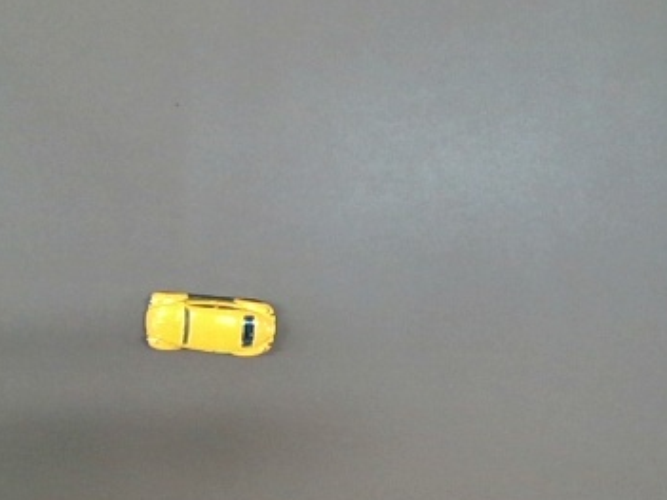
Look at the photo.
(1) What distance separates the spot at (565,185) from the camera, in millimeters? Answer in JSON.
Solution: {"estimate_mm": 609}
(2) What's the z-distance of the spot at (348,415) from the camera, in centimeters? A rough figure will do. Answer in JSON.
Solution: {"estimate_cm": 62}
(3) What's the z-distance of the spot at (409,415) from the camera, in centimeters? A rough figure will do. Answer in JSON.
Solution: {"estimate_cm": 62}
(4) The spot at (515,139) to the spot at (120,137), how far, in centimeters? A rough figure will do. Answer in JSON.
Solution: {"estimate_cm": 32}
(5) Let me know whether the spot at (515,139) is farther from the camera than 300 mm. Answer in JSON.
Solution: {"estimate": true}
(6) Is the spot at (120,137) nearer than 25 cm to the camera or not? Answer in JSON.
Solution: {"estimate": false}
